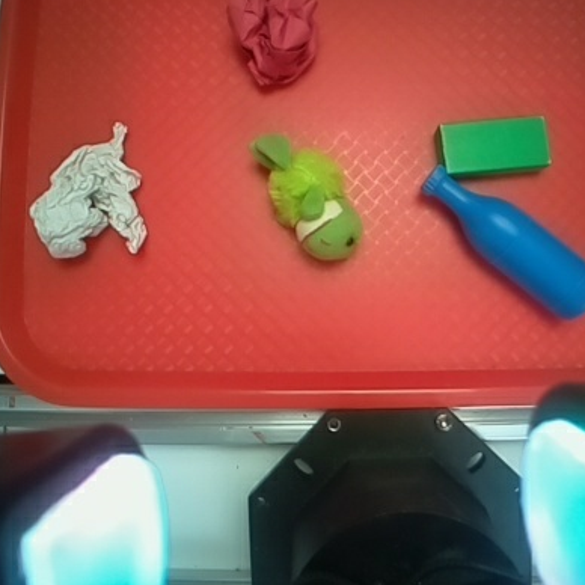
For someone standing in front of the camera and facing it, is the block @ (495,147) to their left or right?
Left.
Left or right: which direction should I push the blue bottle @ (513,241) to close its gap with the photo's centre line?
Left.
The blue bottle @ (513,241) would end up on which side, right or left, if the picture were turned through 360°?
Right.
